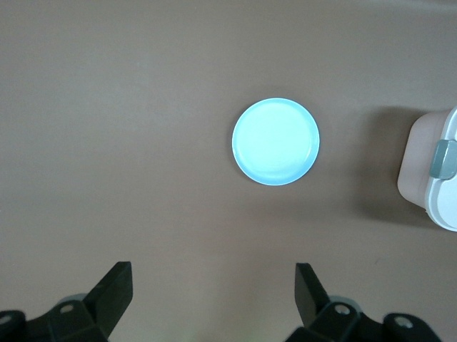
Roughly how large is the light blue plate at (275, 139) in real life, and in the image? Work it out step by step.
Real span ≈ 18.6 cm
Opposite edges: (232, 141), (319, 141)
Apparent span = 319 - 232 = 87 px
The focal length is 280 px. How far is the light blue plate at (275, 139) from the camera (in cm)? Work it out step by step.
Distance = focal length × real span / apparent span = 280 × 18.6 / 87 = 59.9 cm
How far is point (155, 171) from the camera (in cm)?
61.7
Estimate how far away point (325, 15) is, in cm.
57.0
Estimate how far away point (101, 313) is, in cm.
11.8
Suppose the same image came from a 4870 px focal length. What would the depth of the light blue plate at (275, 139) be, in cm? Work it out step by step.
Distance = focal length × real span / apparent span = 4870 × 18.6 / 87 = 1041.2 cm
